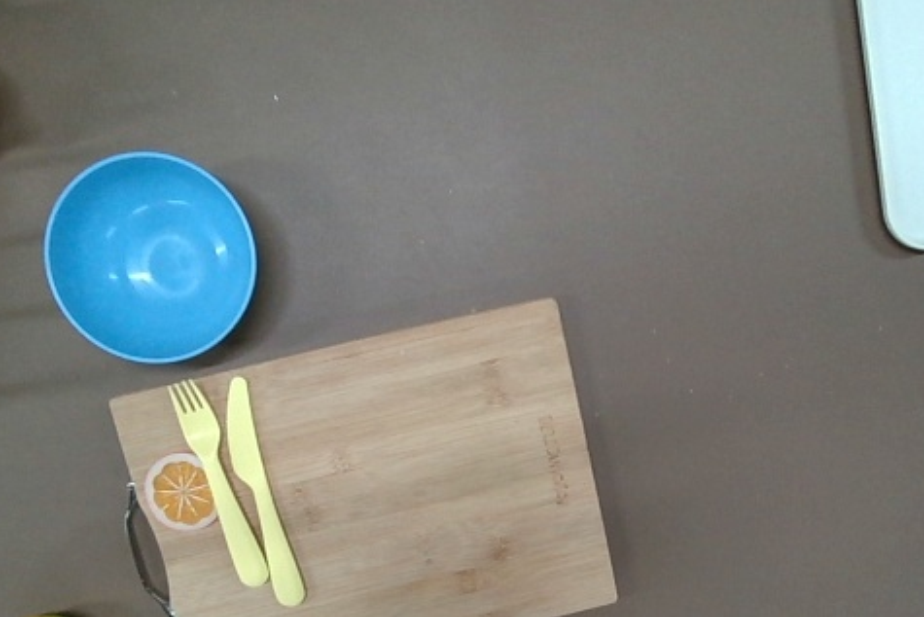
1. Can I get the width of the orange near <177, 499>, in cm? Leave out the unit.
4.6
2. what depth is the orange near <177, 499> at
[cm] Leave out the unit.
54.7
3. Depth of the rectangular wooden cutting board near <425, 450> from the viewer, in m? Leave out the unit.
0.556
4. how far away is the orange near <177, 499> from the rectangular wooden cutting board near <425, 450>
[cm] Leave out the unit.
18.3
